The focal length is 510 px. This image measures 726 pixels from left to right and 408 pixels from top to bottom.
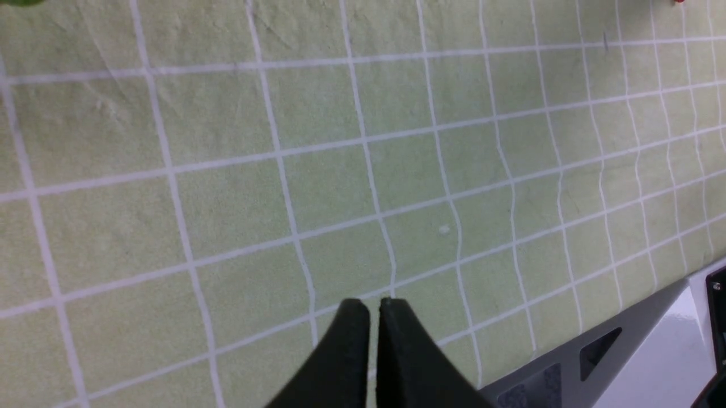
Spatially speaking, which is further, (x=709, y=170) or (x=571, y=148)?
(x=709, y=170)

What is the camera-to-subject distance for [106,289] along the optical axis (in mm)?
192

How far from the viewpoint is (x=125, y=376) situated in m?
0.195

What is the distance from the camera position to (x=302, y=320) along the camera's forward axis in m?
0.235

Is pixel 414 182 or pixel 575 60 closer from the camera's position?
pixel 414 182

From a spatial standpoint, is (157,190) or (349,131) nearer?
(157,190)

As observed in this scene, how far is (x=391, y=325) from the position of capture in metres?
0.100

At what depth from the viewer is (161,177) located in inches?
8.01

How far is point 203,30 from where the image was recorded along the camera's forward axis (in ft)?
0.698

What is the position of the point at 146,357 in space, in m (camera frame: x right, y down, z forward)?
(-0.084, 0.057, 0.199)

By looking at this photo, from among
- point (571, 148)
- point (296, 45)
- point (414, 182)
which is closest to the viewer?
point (296, 45)

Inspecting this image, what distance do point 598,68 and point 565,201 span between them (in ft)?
0.333

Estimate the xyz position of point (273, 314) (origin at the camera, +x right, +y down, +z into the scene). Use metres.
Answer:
(-0.040, 0.046, 0.227)

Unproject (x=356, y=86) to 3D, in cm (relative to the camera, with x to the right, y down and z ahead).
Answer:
(-0.4, -6.1, 25.2)

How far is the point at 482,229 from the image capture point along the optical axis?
0.298 metres

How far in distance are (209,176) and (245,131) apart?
0.025 metres

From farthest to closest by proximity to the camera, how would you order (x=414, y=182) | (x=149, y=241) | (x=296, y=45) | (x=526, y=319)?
(x=526, y=319) → (x=414, y=182) → (x=296, y=45) → (x=149, y=241)

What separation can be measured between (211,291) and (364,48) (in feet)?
0.450

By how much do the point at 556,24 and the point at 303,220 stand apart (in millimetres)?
222

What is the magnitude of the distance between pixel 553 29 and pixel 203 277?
0.881 ft

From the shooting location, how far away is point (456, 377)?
0.270 feet

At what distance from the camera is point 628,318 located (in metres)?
0.407

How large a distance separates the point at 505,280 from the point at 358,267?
105 mm
